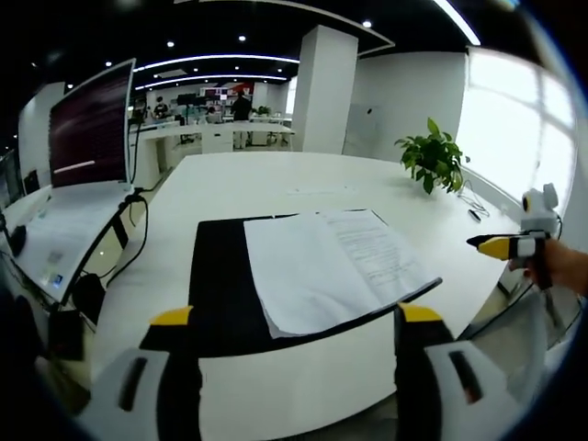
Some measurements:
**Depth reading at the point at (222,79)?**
501 cm

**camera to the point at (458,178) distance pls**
70 cm

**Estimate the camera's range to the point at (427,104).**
188 cm

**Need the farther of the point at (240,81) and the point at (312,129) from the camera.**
the point at (240,81)

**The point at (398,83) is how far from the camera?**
224 cm

